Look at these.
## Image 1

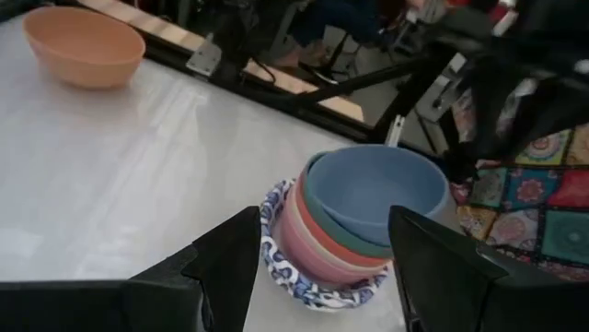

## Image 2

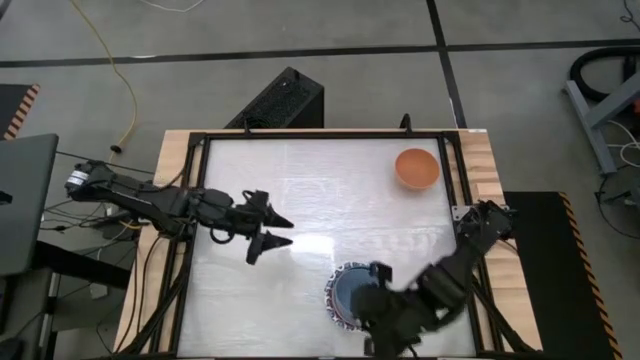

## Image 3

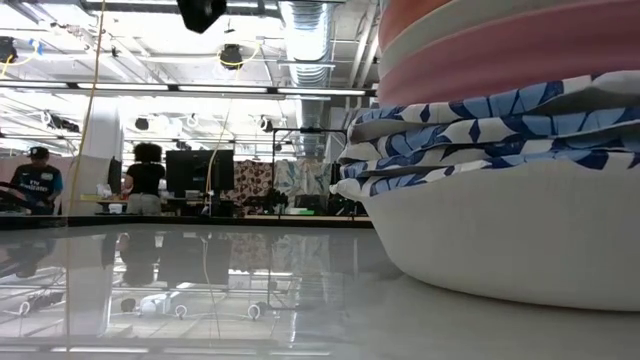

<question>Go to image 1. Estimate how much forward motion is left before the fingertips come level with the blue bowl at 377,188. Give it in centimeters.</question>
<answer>Around 26.7 cm to go.</answer>
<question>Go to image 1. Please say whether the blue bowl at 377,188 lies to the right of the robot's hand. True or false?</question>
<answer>true</answer>
